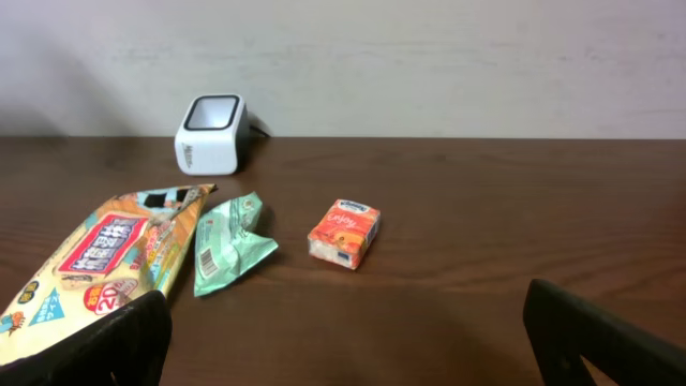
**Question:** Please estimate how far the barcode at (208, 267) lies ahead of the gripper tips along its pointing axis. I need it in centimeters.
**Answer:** 18.1

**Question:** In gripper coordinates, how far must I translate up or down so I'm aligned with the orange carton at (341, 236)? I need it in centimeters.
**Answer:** 10.5 down

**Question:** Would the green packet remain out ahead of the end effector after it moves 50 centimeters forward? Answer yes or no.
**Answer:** no

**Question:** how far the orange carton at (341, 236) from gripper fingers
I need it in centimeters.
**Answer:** 23.6

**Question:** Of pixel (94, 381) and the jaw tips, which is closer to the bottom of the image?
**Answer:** pixel (94, 381)

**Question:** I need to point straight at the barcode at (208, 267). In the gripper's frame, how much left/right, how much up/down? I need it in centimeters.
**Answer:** 11.8 to the left / 11.9 down

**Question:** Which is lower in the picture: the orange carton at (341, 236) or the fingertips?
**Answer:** the fingertips

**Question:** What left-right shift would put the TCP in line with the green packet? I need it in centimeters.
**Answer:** 9.8 to the left

